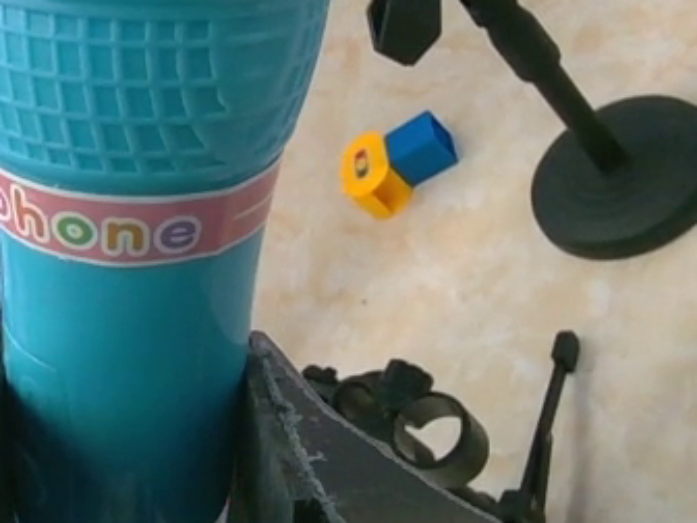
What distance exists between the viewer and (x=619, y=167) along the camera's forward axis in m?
0.56

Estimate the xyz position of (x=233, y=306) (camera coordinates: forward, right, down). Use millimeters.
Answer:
(107, -14, 5)

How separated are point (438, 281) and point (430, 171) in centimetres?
9.6

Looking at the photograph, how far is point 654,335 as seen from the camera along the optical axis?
0.51 m

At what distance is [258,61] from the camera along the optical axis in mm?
86

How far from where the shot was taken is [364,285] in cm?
65.9

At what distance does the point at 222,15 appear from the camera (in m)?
0.08

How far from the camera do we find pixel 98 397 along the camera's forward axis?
4.05 inches

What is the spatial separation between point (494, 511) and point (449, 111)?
0.34m

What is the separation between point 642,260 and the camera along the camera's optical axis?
53.9 cm

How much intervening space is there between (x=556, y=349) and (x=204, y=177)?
0.45 m

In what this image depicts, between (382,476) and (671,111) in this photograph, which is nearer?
(382,476)

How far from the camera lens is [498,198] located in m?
0.63

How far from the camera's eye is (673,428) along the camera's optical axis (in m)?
0.48

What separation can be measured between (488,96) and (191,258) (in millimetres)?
615

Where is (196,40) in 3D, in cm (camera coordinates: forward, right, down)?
(8.1, -1.4, -2.0)

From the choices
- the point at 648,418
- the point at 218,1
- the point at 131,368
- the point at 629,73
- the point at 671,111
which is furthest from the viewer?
the point at 629,73

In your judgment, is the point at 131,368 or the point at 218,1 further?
the point at 131,368

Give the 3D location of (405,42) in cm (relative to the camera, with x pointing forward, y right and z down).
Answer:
(43.2, 2.5, -10.3)

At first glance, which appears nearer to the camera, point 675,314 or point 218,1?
point 218,1

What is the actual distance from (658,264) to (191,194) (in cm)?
47.6

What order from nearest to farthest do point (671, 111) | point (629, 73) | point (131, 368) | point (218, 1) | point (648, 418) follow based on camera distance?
point (218, 1) → point (131, 368) → point (648, 418) → point (671, 111) → point (629, 73)

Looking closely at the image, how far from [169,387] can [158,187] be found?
0.088 feet
